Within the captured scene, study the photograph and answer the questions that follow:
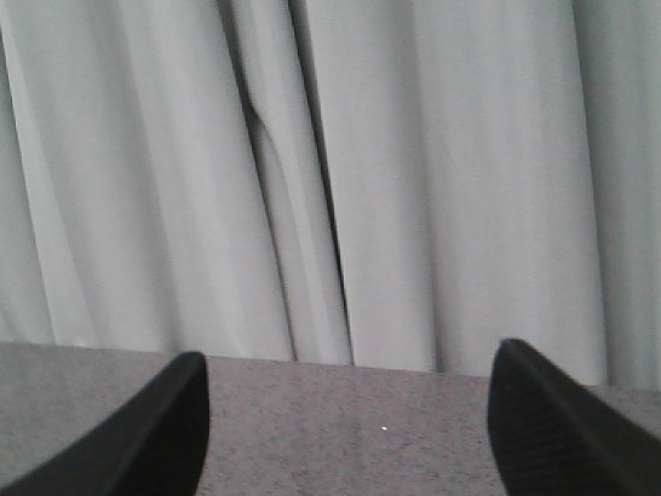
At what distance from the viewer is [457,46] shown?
575 millimetres

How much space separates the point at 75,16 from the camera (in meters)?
0.688

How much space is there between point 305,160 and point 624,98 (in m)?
0.311

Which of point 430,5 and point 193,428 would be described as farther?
point 430,5

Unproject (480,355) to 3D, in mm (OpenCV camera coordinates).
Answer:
(165, 118, 652)

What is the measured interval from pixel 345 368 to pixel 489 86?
1.127 ft

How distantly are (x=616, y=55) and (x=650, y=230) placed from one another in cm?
16.1

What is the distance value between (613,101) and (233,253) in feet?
1.412

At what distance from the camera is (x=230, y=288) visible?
2.360ft

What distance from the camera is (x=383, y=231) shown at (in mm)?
616

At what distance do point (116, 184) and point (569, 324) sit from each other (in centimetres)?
54.3

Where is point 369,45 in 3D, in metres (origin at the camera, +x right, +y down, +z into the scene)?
(0.039, -0.198, 0.573)

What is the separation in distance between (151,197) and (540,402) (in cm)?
72.0

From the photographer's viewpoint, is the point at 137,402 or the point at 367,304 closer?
the point at 137,402

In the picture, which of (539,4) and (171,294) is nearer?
(539,4)

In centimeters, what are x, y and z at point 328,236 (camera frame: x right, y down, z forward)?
(-0.2, -1.3, 64.9)

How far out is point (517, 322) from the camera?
1.986 ft

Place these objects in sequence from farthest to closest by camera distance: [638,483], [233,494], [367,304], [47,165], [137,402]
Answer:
1. [47,165]
2. [367,304]
3. [233,494]
4. [137,402]
5. [638,483]

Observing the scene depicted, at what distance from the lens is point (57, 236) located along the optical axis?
770mm

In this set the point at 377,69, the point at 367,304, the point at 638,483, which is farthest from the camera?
the point at 367,304

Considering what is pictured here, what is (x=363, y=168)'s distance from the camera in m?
0.603

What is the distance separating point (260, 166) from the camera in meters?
0.676

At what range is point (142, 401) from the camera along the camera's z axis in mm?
94
